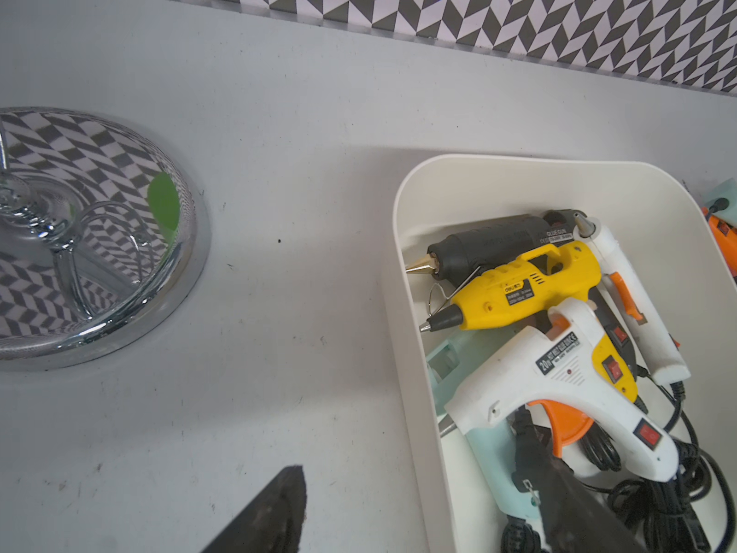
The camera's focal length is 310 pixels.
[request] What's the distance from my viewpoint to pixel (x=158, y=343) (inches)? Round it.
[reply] 8 in
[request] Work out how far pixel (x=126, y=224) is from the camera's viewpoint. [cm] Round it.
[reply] 20 cm
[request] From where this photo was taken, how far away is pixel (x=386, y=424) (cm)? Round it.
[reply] 20 cm
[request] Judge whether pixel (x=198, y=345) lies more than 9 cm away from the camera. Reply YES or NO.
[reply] YES
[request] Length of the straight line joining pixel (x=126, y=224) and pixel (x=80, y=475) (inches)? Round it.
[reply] 5 in
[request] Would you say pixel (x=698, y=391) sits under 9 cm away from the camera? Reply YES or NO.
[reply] NO
